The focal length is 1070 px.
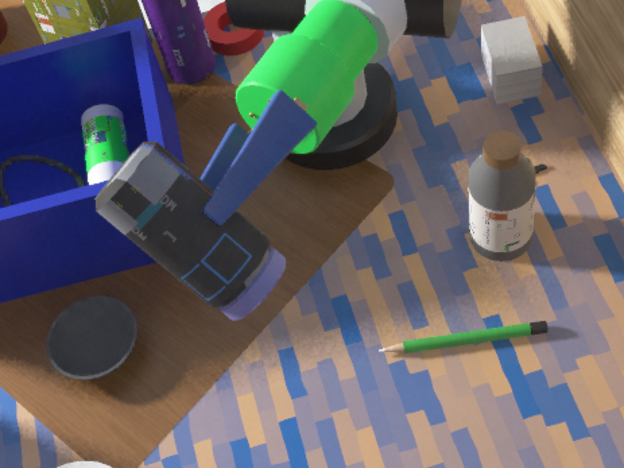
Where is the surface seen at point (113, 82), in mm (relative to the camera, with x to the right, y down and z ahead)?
(-200, -152, 1075)

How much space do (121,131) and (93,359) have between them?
0.243 metres

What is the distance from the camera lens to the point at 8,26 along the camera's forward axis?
1231 millimetres

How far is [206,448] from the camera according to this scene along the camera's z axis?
903 millimetres

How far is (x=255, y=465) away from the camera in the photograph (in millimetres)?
888

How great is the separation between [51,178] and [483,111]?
1.447 feet

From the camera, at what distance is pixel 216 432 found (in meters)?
0.910

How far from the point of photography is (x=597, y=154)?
3.328 feet

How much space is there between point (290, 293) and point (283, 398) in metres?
0.105

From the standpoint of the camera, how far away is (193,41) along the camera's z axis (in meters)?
1.088

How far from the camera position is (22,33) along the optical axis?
1.221 metres

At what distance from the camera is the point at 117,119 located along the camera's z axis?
1076 millimetres

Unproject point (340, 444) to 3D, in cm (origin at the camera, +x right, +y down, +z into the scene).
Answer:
(2.4, 17.5, 88.9)

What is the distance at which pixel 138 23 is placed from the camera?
1028mm

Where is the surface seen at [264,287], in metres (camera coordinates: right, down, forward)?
(-0.033, 0.037, 0.740)
